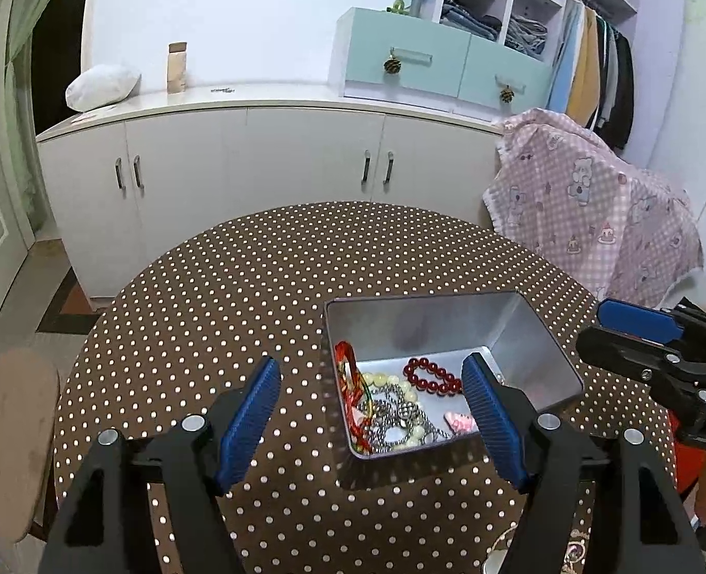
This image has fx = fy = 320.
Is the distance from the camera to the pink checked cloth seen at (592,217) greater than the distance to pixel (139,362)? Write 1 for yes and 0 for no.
1
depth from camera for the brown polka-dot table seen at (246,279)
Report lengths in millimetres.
It's about 281mm away.
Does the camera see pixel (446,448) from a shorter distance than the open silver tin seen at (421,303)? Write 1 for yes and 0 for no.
1
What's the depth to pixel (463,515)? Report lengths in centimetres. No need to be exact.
The depth is 15cm.
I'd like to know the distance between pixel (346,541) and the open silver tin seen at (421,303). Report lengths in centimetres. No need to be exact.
They're about 15cm apart.
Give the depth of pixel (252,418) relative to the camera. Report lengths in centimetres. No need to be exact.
Depth: 9cm.
